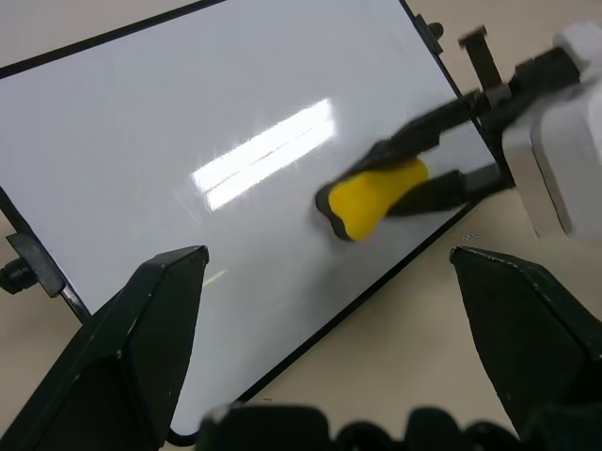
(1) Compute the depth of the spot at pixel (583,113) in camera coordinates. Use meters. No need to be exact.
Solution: About 0.11 meters.
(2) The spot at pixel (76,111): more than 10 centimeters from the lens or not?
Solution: yes
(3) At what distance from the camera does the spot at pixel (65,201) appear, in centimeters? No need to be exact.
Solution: 16 centimeters or so.
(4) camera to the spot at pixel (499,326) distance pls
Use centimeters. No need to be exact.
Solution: I'd estimate 8 centimeters.
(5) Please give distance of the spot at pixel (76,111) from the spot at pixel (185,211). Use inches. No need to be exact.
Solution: roughly 3 inches
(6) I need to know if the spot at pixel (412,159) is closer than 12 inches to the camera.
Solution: yes
